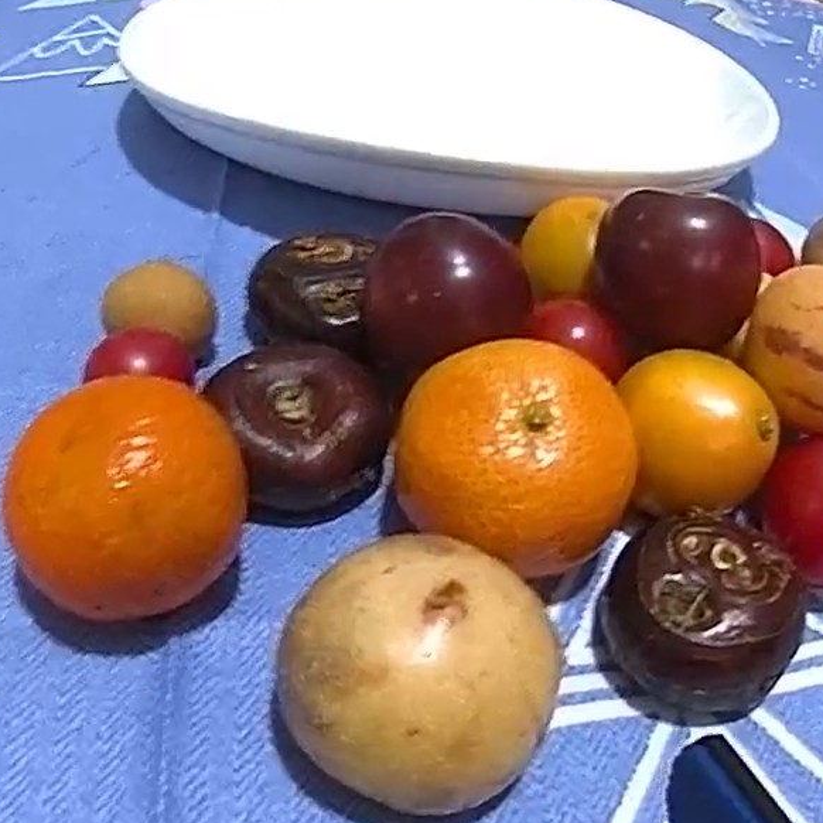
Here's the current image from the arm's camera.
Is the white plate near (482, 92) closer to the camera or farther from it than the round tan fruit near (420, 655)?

farther

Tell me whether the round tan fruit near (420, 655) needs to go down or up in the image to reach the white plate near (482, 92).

up

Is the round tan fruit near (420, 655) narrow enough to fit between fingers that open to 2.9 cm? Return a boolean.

False

